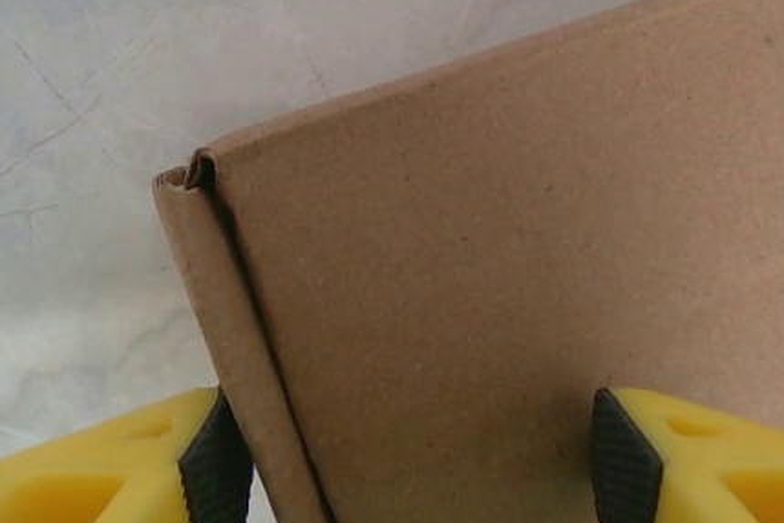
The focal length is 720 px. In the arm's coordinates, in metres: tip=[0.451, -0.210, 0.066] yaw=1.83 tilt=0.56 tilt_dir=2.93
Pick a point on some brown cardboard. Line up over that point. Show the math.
Brown cardboard: pixel (722, 192)
Spot straight below the gripper: (416, 425)
Error right in the picture ≈ 0.047 m
Error up in the picture ≈ 0.031 m
Picture right, in the arm's axes = (cos(yaw), sin(yaw)) = (cos(1.83), sin(1.83)) = (-0.256, 0.967)
Picture up, in the arm's axes = (-sin(yaw), cos(yaw)) = (-0.967, -0.256)
Move = error right × picture right + error up × picture up = 0.047 × (-0.256, 0.967) + 0.031 × (-0.967, -0.256) = (-0.042, 0.038) m
Goal = tip + move = (0.451, -0.210) + (-0.042, 0.038) = (0.409, -0.172) m
Distance to move = √((-0.042)² + 0.038²) = 0.057 m
Lined up before moving (within 0.02 m)? 0.057 ≥ 0.02, so no
